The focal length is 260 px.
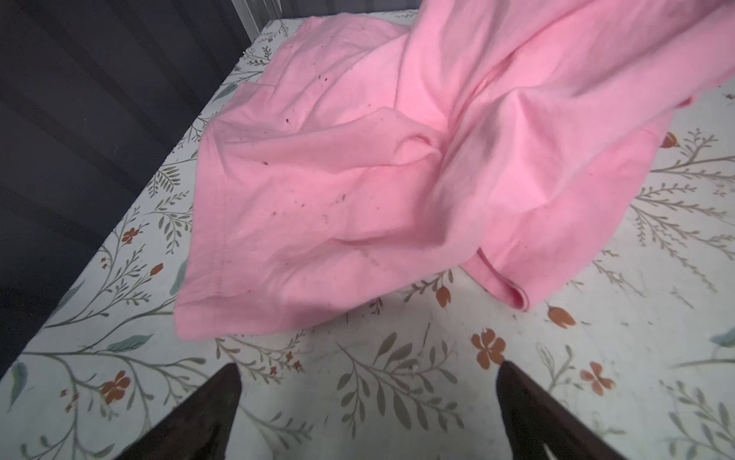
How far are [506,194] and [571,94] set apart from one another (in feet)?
0.151

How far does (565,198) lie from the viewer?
0.482 feet

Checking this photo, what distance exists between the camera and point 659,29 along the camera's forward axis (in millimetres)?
106

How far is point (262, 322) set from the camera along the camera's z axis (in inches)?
5.26

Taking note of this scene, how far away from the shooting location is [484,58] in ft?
0.477

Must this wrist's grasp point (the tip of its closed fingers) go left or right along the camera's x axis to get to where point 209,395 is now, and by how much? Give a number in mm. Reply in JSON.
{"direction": "left", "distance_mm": 46}

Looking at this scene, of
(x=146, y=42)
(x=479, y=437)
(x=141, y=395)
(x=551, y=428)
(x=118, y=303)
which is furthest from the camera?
(x=146, y=42)

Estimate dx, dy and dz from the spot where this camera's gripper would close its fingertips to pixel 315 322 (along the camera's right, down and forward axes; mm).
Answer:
(-27, -5, 41)

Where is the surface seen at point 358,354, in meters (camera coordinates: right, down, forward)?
(-0.005, 0.062, 0.137)

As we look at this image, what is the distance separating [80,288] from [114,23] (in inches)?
8.46

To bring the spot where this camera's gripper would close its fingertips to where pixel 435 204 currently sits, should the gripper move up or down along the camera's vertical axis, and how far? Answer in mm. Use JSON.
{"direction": "up", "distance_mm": 62}

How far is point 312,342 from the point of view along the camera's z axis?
14.4 cm

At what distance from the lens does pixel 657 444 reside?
0.339ft

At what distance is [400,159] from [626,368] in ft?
0.471

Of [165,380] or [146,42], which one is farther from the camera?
[146,42]

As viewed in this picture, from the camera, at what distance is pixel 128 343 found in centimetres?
16.1

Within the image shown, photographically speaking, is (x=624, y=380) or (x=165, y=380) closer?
(x=624, y=380)

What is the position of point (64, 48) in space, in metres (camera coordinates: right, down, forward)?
(-0.237, -0.132, 0.201)

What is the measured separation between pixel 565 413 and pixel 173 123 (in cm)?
38.1

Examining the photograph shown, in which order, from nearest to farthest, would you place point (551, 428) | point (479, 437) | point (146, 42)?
point (551, 428) → point (479, 437) → point (146, 42)

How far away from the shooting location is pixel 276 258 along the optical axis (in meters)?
0.166

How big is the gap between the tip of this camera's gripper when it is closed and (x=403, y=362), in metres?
0.044

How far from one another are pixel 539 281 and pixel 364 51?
0.198 m

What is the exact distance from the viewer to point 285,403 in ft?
0.432

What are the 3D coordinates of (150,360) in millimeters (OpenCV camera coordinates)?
(-130, 74, 154)

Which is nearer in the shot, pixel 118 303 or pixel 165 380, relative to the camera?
pixel 165 380
